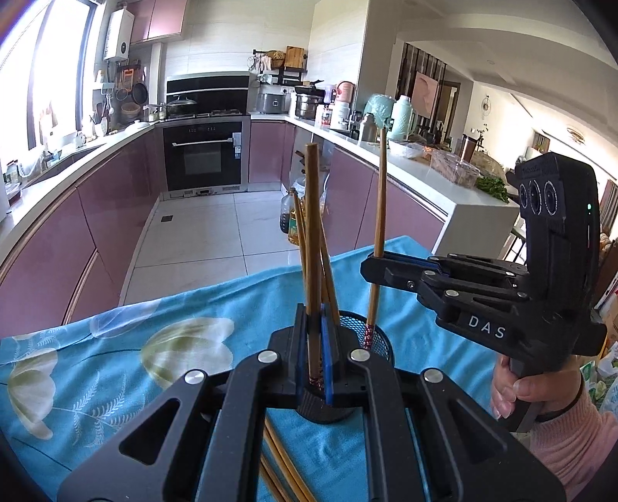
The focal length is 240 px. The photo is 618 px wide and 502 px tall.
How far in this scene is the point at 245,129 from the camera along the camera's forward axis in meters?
1.932

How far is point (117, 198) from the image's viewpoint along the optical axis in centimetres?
102.5

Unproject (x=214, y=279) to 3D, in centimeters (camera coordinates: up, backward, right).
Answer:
(-18.3, -134.5, -58.4)

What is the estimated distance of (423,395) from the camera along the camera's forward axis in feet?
0.197

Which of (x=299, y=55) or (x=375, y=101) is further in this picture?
(x=299, y=55)

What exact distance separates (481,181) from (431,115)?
3.178 m

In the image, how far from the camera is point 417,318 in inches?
13.28

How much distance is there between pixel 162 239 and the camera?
61.41 inches

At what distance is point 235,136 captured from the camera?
194.1 cm

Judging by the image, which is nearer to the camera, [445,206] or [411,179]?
[445,206]

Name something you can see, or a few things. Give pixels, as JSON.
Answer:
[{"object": "cloth", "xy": [116, 371]}, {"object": "holder", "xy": [381, 350]}]

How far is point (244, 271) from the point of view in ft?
4.719

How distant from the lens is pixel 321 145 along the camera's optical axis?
1501mm

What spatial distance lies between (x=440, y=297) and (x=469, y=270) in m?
0.056

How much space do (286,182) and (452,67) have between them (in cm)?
370.6

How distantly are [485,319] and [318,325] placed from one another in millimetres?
83

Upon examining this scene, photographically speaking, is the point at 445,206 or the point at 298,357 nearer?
the point at 298,357

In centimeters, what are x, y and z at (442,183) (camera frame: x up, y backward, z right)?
(23.3, -72.4, 46.2)
